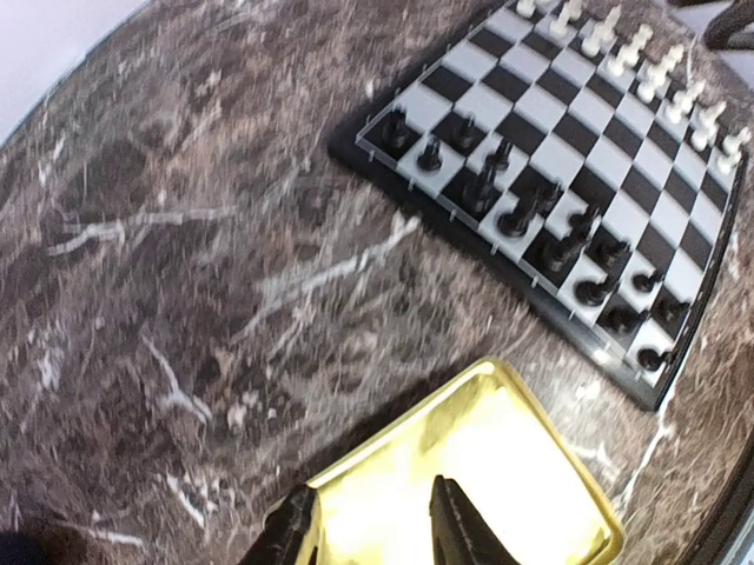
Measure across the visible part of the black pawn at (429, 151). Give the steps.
Physical size ≈ 2.0 cm
Opposite edges: (429, 140), (429, 171)
Size in the image = 171 − 140 = 31 px
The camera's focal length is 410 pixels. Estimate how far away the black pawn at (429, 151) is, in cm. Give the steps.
Distance from the camera = focal length × physical size / size in the image = 410 × 2.0 / 31 = 26.5 cm
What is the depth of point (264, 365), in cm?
23.5
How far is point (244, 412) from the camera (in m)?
0.23
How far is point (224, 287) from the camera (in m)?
0.25
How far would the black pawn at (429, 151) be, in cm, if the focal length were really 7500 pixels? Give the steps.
Distance from the camera = focal length × physical size / size in the image = 7500 × 2.0 / 31 = 483.9 cm
